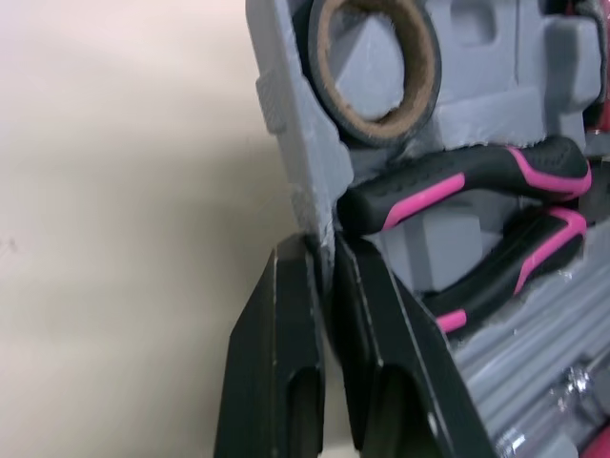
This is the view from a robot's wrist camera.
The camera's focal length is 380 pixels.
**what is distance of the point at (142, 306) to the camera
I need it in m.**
0.117 m

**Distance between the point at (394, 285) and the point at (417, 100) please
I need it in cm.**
5.8 cm

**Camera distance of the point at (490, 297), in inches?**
4.6 in

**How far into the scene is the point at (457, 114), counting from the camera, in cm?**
11.7 cm

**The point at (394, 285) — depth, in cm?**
6.8 cm

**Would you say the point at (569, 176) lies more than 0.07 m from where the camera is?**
yes

